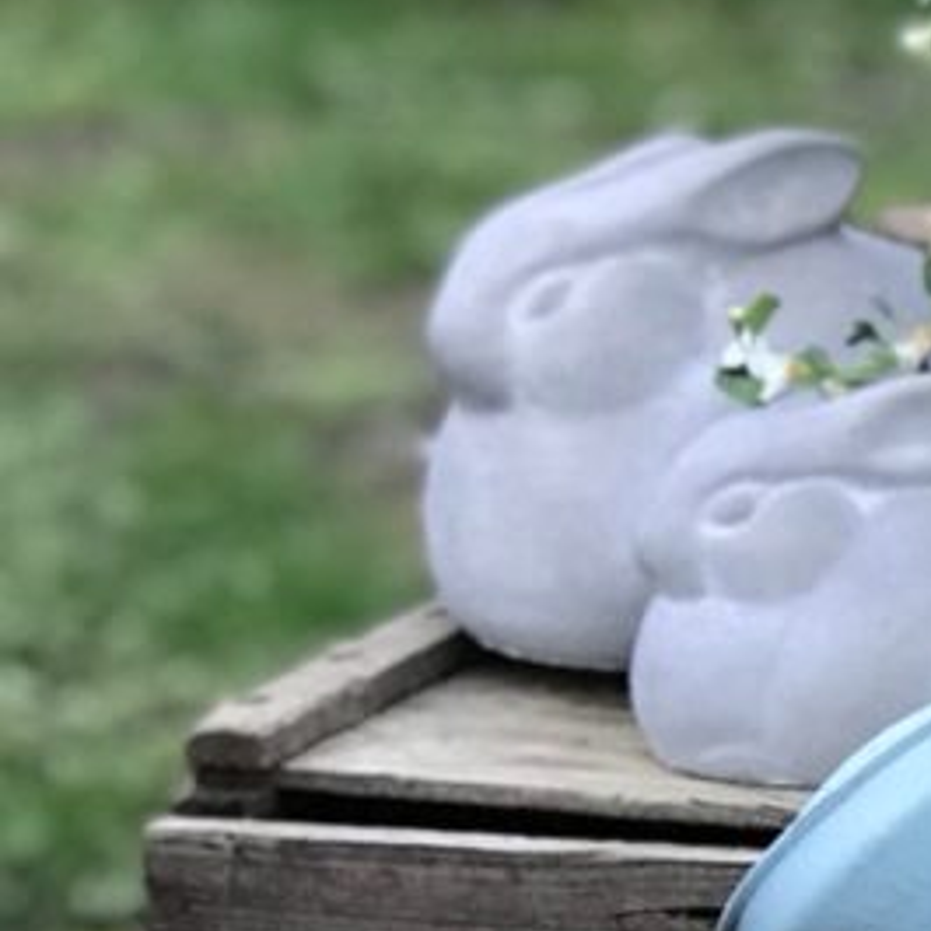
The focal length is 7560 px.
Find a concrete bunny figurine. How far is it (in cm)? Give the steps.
Position in the image: (645, 358)
Endpoints: (425, 516), (869, 236)
Span in pixels = √((869 − 425)² + (516 − 236)²) = 525 px
Actual span ≈ 10.9 cm
Depth = focal length × actual span / span in pixels = 7560 × 10.9 / 525 = 157.0 cm
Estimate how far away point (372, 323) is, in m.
3.23
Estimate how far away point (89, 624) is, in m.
2.67
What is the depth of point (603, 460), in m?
1.56
